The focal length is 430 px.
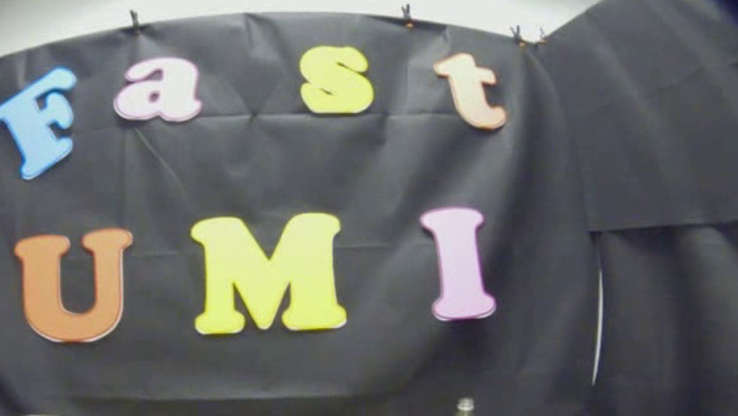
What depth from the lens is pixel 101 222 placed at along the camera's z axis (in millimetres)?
861

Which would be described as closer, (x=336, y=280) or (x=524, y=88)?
(x=336, y=280)

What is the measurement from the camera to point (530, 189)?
1157 millimetres

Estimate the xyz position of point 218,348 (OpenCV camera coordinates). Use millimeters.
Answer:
(-339, 361, 860)

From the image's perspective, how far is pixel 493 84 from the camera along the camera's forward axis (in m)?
1.265

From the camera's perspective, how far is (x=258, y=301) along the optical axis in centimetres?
91.3

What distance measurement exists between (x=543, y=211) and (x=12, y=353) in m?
1.468

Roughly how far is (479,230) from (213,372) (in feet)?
2.552

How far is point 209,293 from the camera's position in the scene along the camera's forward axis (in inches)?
35.11

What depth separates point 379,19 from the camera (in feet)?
4.057

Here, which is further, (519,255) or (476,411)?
(519,255)

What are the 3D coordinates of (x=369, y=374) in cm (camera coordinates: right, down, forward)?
(1.5, 42.9, 90.9)

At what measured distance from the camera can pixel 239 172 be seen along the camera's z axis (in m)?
0.990

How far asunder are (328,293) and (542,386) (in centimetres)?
67.4

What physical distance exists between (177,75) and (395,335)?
37.33 inches

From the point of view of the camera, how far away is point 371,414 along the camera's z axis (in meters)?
0.890

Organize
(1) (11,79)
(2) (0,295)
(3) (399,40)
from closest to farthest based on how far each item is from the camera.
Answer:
(2) (0,295) → (1) (11,79) → (3) (399,40)

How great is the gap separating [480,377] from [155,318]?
32.70 inches

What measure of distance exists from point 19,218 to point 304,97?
0.816 meters

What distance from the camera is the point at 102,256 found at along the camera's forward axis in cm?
83.7

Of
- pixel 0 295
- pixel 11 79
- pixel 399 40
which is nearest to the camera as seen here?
pixel 0 295

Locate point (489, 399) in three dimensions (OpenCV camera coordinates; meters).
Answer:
(0.351, 0.519, 0.964)

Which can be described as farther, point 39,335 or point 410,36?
point 410,36
